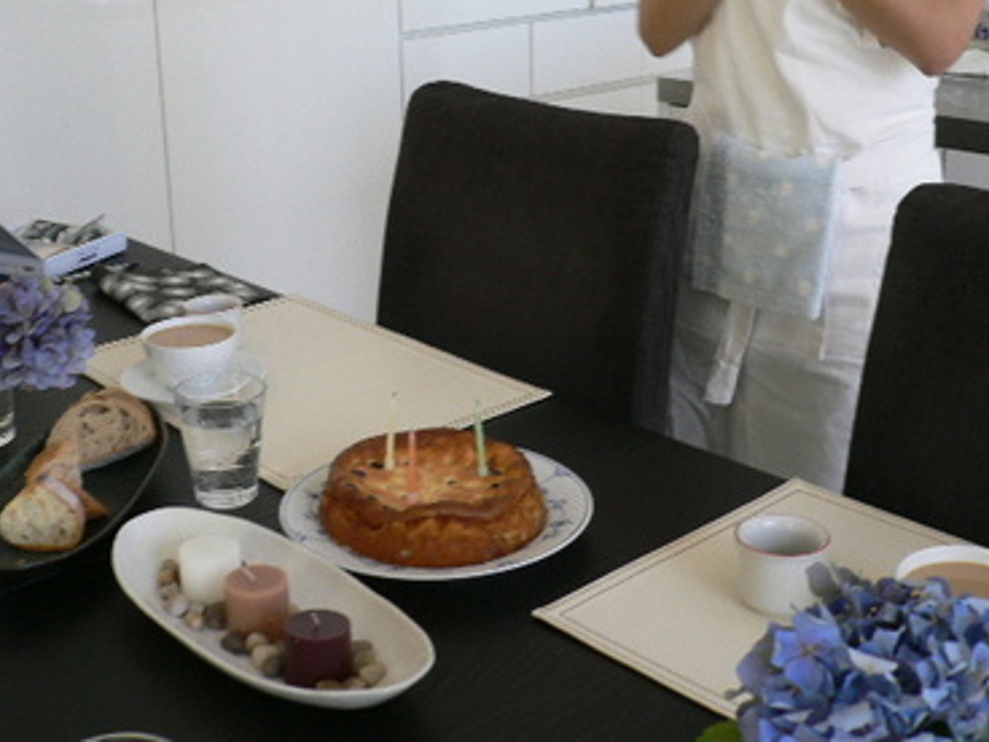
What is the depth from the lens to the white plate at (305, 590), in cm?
94.1
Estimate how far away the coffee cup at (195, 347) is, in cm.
140.4
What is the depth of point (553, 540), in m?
1.098
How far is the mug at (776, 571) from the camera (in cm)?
99.3
